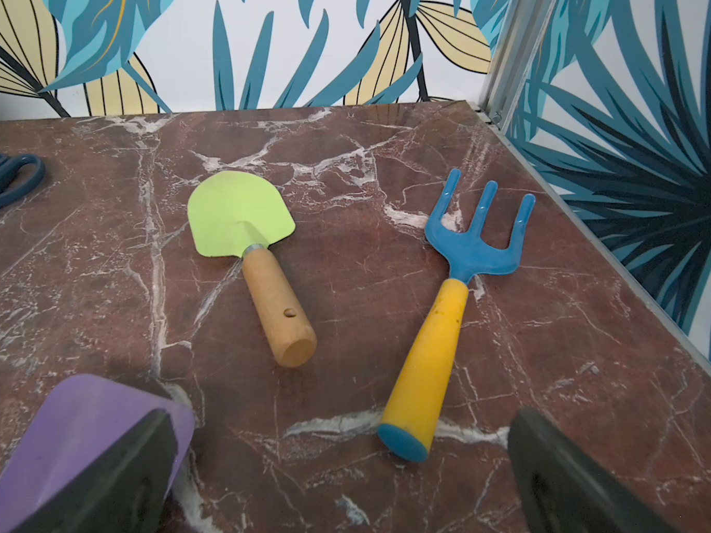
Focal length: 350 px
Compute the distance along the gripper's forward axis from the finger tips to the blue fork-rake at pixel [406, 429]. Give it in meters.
0.042 meters along the approach axis.
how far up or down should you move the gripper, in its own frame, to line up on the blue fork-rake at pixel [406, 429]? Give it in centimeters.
Move 6.1 centimeters down.
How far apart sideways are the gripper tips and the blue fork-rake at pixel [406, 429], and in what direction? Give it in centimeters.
2.9 centimeters to the right, approximately.
